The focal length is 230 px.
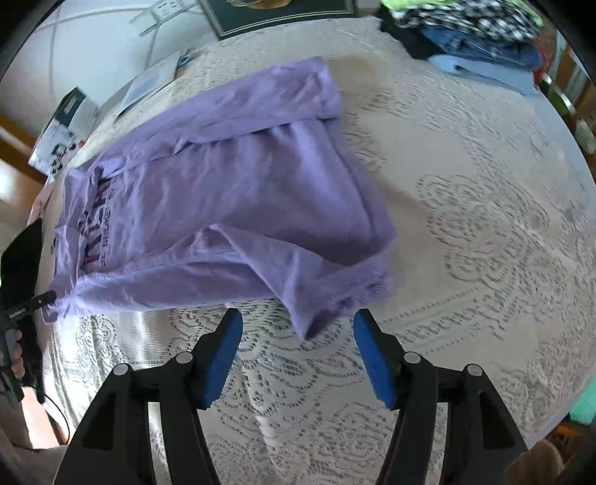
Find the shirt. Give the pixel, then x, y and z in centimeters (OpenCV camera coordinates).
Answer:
(223, 194), at (-6.1, -5.0, 18.3)

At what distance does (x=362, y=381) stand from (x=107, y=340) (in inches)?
10.45

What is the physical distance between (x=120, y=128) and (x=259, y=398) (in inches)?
18.79

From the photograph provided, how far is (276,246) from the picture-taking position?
0.145 meters

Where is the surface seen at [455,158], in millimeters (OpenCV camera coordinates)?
(137, -81, 149)

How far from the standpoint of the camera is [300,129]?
0.176 meters

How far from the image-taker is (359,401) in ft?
0.414

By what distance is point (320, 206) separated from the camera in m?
0.159

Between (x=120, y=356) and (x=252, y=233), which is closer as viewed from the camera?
(x=252, y=233)

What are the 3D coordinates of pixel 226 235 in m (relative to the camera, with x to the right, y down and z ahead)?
(-0.048, -0.013, 0.154)

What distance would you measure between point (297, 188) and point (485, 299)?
165mm

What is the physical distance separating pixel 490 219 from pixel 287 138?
0.597ft

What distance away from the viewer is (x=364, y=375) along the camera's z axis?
0.130 metres

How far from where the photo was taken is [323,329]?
143 millimetres

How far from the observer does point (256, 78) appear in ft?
0.622

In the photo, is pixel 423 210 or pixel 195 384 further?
pixel 423 210

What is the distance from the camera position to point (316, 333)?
0.135 metres

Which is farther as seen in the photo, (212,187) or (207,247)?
(212,187)
